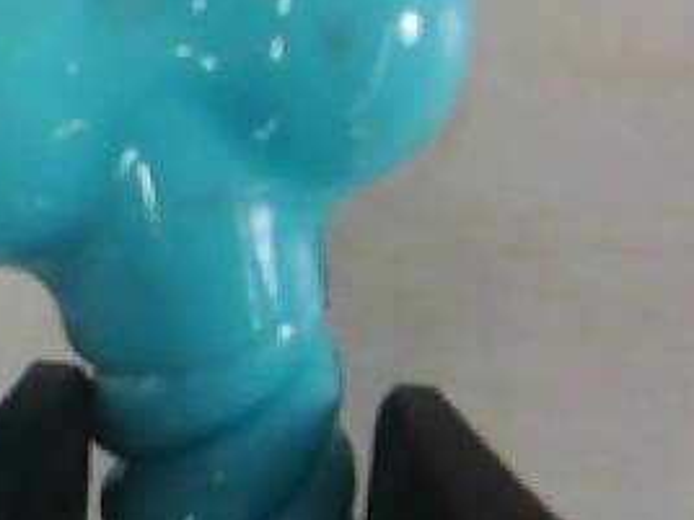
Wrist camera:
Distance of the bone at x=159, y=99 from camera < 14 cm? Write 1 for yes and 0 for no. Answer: 1
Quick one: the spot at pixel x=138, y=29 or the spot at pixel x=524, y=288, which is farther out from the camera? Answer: spot at pixel x=524, y=288
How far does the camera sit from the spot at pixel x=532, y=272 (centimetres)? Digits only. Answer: 16.3
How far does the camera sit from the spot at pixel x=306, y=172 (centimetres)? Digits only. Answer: 10.7
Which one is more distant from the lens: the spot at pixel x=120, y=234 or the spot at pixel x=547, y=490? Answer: spot at pixel x=547, y=490
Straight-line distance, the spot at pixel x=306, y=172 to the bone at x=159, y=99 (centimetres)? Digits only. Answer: 1.4
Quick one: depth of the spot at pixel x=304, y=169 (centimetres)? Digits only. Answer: 10.7
